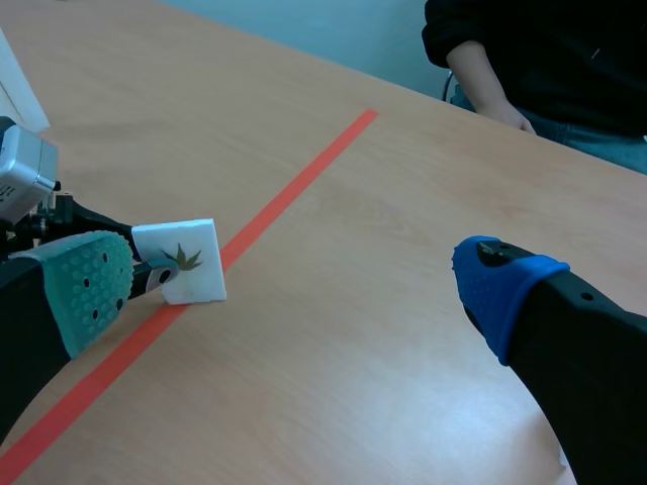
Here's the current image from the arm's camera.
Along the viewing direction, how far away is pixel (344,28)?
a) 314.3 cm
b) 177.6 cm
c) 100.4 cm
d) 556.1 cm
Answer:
c)
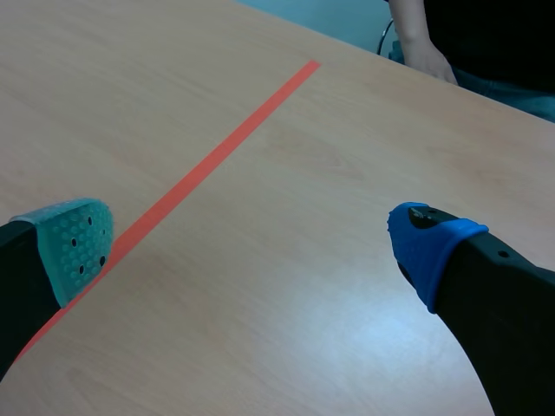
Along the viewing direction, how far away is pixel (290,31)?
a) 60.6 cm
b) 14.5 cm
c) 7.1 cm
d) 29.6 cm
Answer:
a)
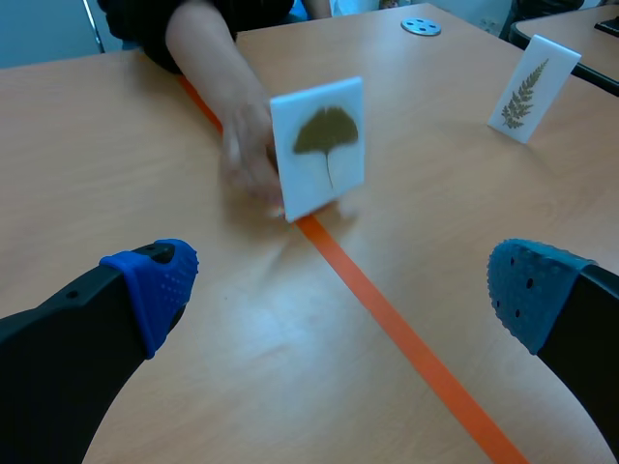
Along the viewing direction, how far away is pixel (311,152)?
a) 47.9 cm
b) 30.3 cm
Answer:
b)
